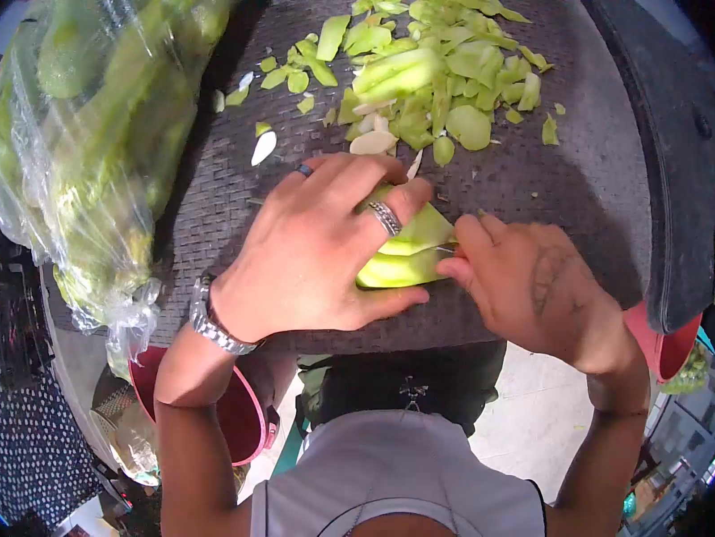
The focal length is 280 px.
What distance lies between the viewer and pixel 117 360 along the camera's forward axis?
852 mm

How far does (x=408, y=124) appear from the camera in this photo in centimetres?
23.0

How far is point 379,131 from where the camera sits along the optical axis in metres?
0.242

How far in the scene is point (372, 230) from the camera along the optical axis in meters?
0.149

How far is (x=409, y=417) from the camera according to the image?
362mm

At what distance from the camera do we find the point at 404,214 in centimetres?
14.9

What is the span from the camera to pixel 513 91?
21.5 cm

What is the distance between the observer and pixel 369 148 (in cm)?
24.8

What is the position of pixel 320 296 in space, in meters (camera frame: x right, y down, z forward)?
(-0.023, 0.017, 0.167)

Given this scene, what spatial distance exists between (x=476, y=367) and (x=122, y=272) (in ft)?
1.881

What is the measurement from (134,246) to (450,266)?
0.980 ft

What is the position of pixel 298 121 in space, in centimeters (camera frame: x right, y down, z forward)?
(-6.1, -15.4, 25.6)

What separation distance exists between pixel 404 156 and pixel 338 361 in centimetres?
35.9

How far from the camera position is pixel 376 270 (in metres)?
0.179

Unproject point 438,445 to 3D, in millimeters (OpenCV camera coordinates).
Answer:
(106, 224, 290)
